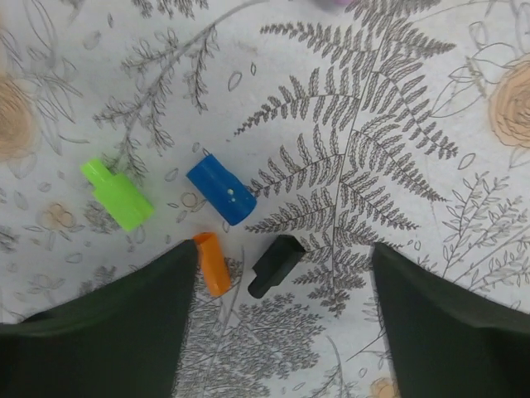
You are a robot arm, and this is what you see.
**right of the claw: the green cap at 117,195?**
no

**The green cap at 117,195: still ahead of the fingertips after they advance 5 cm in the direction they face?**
no

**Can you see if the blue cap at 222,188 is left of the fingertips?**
yes

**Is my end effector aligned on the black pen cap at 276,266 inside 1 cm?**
no

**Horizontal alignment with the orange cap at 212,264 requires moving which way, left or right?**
left

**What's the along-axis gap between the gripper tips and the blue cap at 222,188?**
0.02 m

